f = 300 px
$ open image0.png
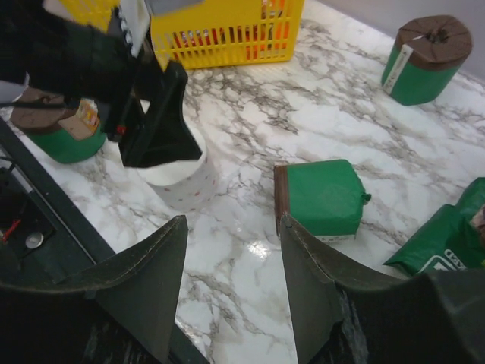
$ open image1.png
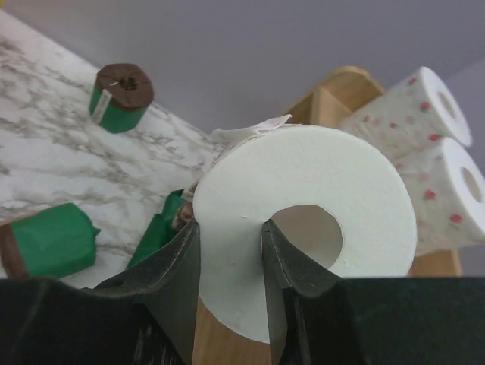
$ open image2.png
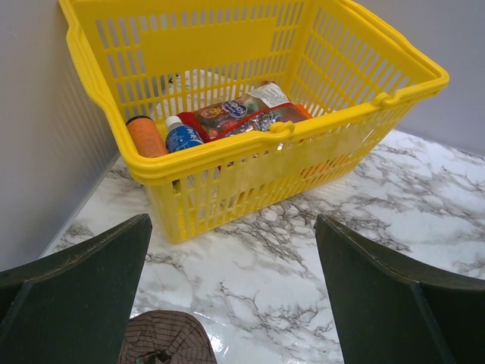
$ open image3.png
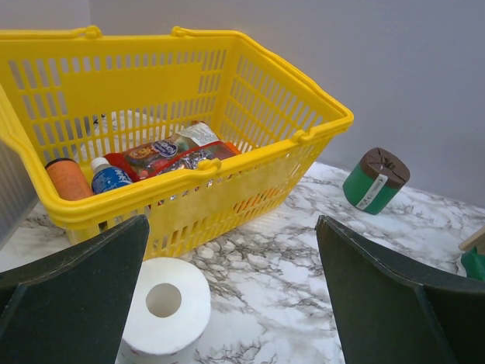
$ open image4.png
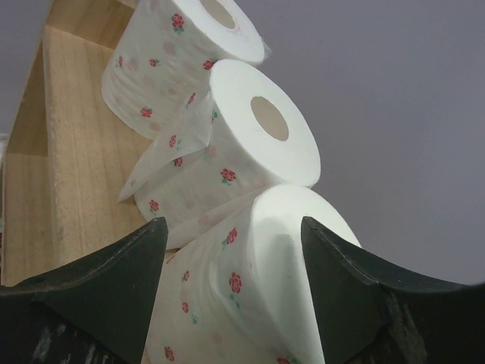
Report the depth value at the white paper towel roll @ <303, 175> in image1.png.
5.1 inches
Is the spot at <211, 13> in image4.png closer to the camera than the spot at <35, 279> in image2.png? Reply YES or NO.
NO
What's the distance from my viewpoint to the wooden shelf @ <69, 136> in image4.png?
9.0 inches
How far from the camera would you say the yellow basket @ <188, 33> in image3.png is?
21.5 inches
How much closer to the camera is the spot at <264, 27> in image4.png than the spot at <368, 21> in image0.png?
7.5 inches
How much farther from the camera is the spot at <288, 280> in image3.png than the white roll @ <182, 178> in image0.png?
4.2 inches
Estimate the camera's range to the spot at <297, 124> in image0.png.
22.5 inches
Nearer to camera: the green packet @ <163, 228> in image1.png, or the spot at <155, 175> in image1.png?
the green packet @ <163, 228> in image1.png
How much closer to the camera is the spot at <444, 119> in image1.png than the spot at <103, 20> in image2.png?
3.5 inches
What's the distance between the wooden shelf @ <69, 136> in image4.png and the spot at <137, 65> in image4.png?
3.0 inches
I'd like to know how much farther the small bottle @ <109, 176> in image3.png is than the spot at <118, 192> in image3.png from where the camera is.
9.3 inches
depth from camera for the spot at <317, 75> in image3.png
26.1 inches
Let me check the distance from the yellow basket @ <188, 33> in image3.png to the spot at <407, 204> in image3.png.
25.9 inches
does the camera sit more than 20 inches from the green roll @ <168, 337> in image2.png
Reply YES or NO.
NO
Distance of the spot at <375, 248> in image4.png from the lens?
14.9 inches
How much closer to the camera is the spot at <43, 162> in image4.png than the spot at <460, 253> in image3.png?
10.8 inches
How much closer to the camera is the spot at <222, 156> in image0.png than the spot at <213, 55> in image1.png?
3.7 inches
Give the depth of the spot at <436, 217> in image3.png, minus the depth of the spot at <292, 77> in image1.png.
4.2 inches
